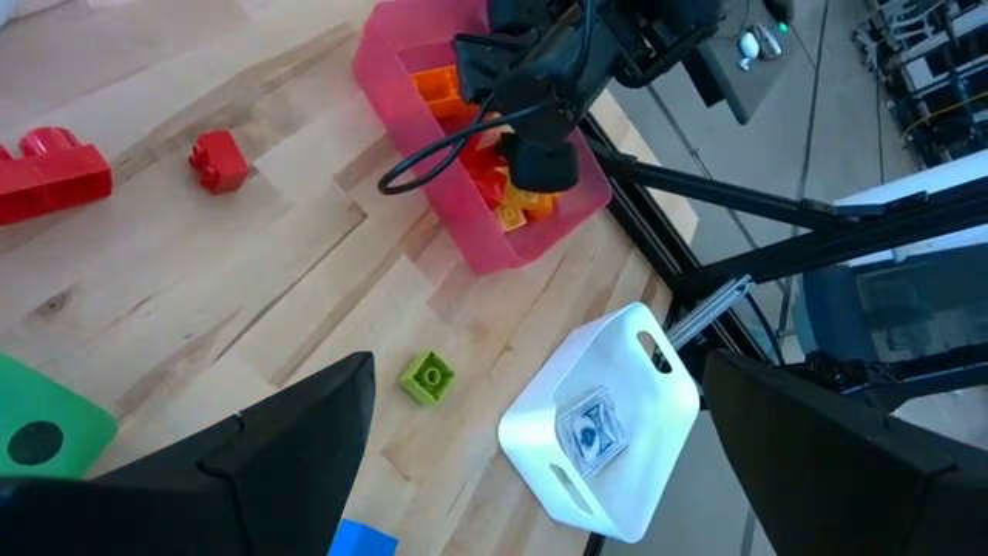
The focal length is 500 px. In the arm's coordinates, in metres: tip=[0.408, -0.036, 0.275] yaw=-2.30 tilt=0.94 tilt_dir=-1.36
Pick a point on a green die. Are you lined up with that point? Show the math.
Green die: pixel (33, 436)
Going straight down, the gripper lands at: (234, 435)
Error right in the picture: about -0.092 m
Error up in the picture: about -0.008 m
Picture right, in the arm's axes = (cos(yaw), sin(yaw)) = (cos(-2.30), sin(-2.30)) = (-0.666, -0.746)
Picture up, in the arm's axes = (-sin(yaw), cos(yaw)) = (0.746, -0.666)
Move = error right * picture right + error up * picture up = -0.092 * (-0.666, -0.746) + (-0.008) * (0.746, -0.666) = (0.055, 0.074) m
Goal = tip + move = (0.408, -0.036) + (0.055, 0.074) = (0.463, 0.038) m
Length of the move = sqrt(0.055^2 + 0.074^2) = 0.092 m
Lined up (within 0.02 m)? 0.092 >= 0.02, so no
